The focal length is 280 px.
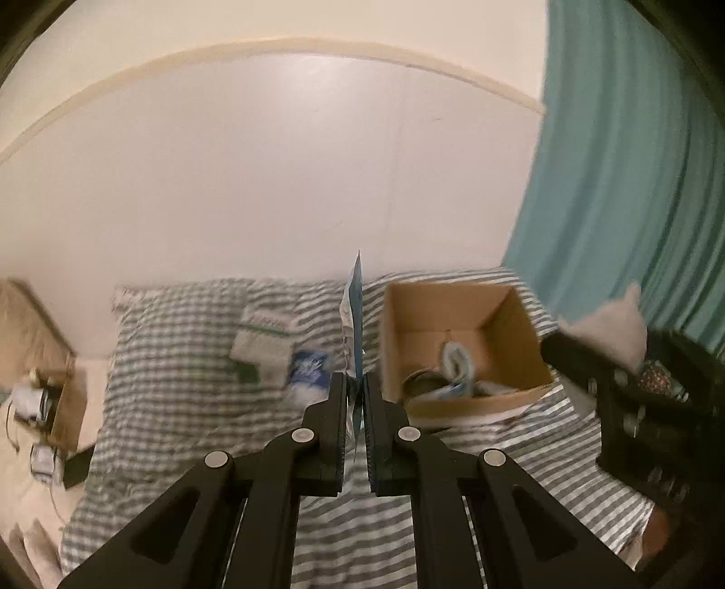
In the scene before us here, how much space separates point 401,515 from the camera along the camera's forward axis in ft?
0.726

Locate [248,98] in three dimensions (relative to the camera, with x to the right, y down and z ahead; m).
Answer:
(-0.152, -0.308, 0.300)

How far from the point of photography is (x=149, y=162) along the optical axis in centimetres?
31.2

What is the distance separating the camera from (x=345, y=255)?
522mm

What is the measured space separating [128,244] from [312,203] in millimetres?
359

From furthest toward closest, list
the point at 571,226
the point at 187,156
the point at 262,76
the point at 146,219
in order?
the point at 571,226 > the point at 146,219 > the point at 187,156 > the point at 262,76

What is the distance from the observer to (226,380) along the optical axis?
375 millimetres

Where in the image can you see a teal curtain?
(634, 181)

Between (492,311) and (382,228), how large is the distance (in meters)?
0.248

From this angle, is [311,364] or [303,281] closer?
[311,364]

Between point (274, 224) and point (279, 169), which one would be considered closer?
point (279, 169)

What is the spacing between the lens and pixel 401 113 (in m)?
0.364

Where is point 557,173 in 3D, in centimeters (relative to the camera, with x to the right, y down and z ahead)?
(54.5, -36.1, 53.0)

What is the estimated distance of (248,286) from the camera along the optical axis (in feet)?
1.565

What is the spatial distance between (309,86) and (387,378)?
428mm

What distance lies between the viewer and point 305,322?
0.456 meters

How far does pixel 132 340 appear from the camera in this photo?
1.130 ft

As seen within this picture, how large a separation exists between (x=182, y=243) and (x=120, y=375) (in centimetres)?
25.5

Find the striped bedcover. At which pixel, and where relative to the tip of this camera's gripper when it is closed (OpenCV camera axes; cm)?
(181, 362), offset (-25.4, 4.5, 22.2)

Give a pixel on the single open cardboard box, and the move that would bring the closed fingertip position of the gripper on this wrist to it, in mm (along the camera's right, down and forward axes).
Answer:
[512,317], offset (257, -21, 266)
